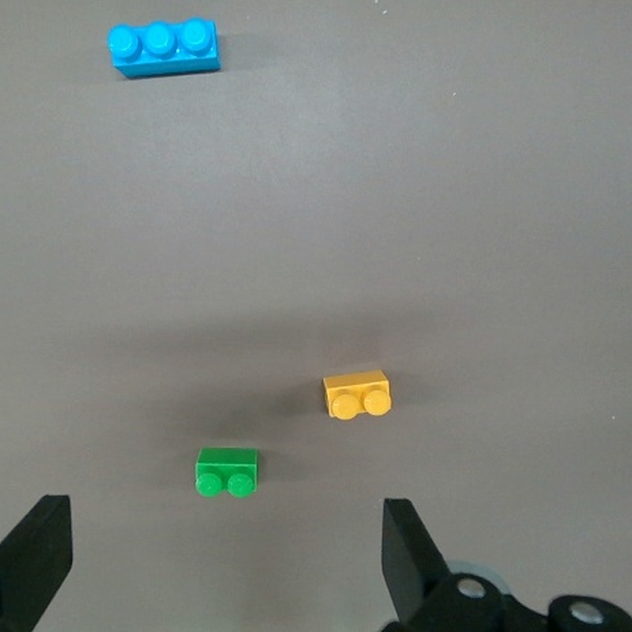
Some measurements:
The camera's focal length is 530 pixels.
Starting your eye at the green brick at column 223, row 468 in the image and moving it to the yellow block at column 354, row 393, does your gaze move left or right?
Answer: Right
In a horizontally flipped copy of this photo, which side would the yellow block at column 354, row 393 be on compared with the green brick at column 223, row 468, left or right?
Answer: Left
